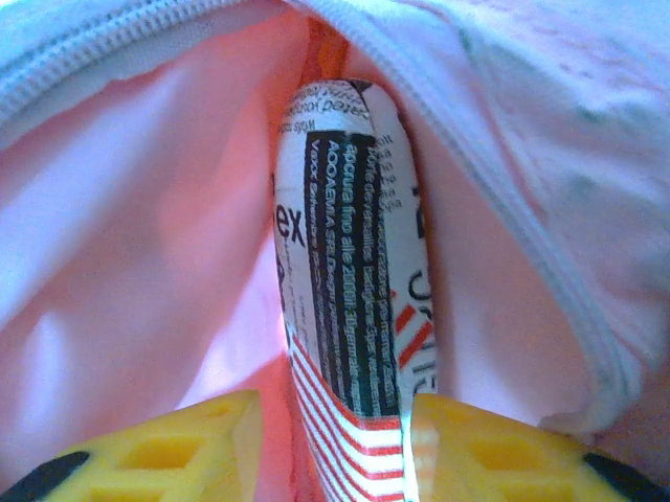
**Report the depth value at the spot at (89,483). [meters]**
about 0.057 m

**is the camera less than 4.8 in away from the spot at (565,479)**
yes

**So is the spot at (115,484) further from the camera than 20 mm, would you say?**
yes

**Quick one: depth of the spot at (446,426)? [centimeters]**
about 7.3 cm

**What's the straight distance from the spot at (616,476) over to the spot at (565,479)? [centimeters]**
about 0.7 cm

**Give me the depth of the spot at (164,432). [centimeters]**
about 7.1 cm

